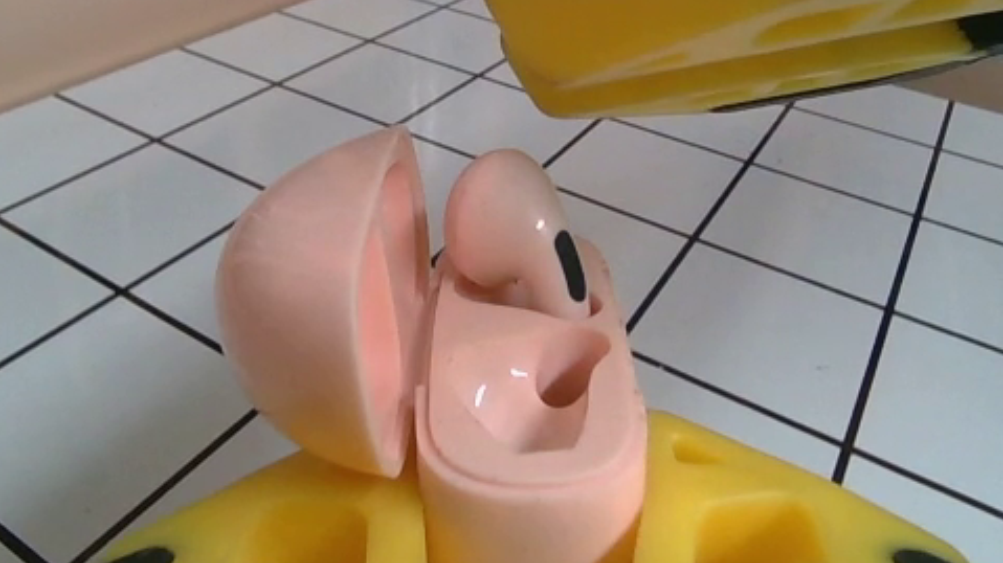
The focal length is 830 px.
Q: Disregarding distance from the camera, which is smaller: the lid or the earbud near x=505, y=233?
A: the earbud
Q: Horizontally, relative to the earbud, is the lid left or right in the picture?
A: left
